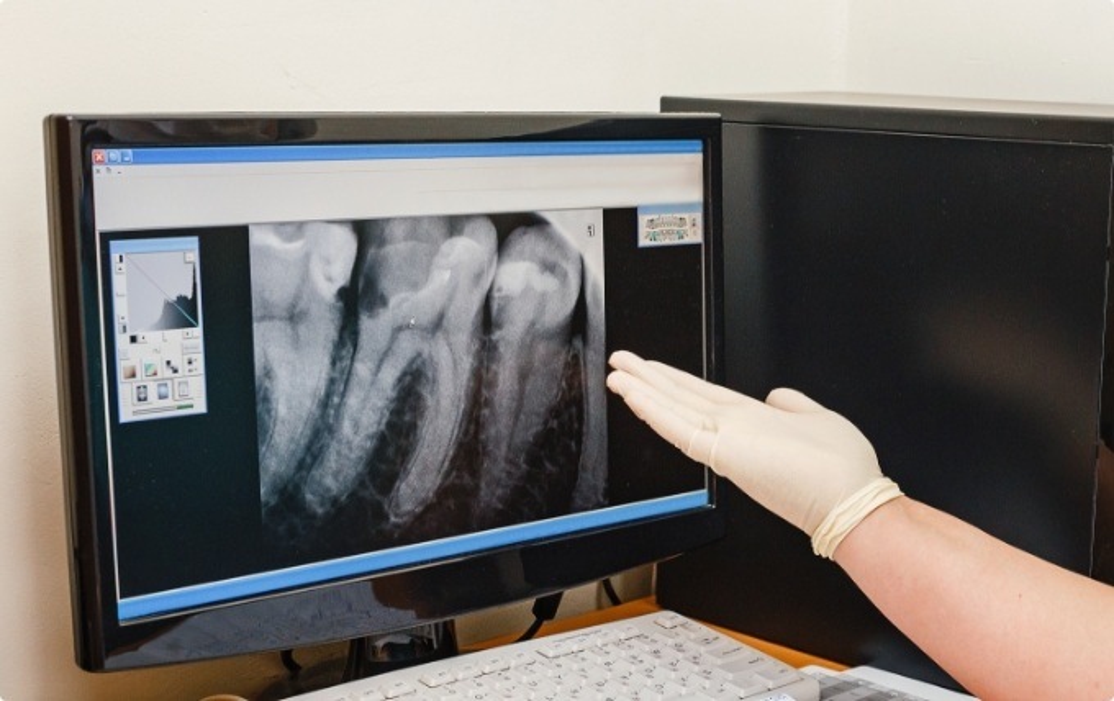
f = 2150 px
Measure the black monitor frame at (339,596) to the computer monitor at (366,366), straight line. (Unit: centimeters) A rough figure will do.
14 cm
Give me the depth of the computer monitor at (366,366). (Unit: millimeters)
1309 mm
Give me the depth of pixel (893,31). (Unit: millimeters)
1816 mm
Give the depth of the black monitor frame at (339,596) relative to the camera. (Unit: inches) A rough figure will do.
51 in
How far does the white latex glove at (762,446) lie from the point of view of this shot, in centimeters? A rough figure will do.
129 cm
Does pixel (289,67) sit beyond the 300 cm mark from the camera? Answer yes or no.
No
